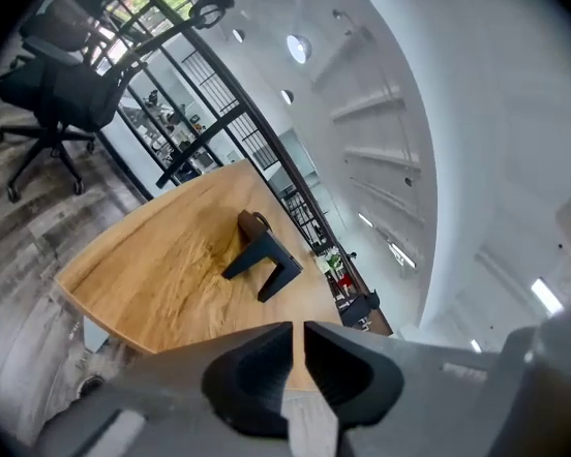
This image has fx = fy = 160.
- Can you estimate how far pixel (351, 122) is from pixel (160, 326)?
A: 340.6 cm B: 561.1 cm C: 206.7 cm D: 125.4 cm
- B: 561.1 cm
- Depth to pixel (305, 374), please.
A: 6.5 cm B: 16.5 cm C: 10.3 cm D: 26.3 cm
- D: 26.3 cm
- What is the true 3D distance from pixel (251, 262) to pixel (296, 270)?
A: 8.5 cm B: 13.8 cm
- A: 8.5 cm
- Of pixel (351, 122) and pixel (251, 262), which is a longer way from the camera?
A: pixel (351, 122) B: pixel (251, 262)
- A: pixel (351, 122)
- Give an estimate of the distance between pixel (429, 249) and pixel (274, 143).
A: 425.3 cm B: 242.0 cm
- B: 242.0 cm
